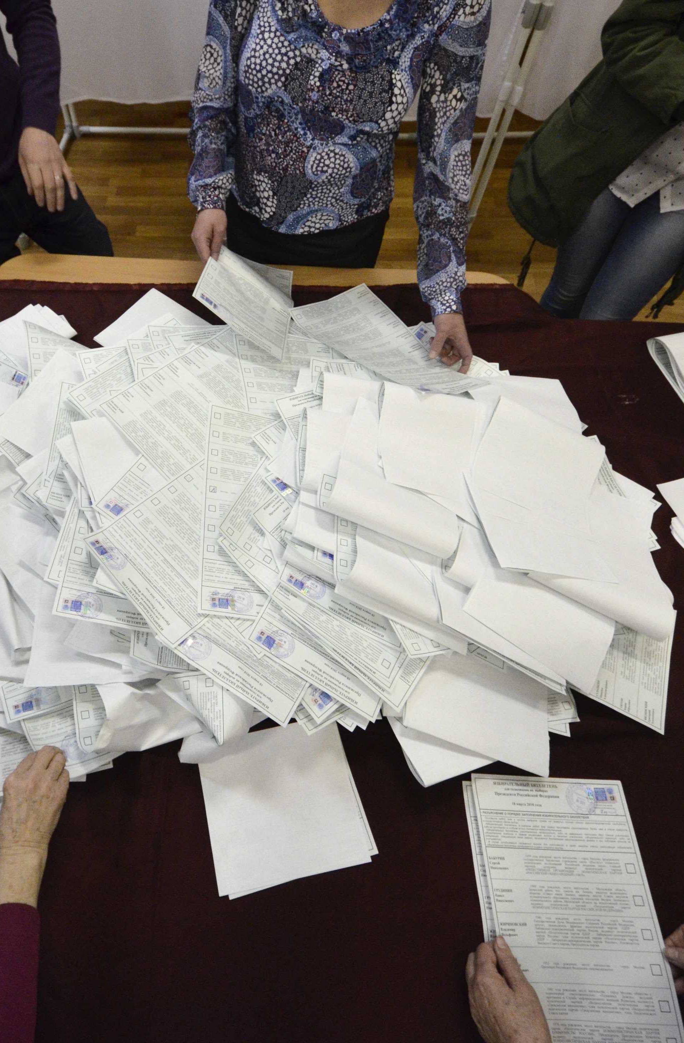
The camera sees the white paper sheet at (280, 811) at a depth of 107cm.
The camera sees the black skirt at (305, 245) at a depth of 149cm.
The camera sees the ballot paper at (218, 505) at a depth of 111cm.
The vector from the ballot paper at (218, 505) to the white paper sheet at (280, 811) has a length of 48cm.
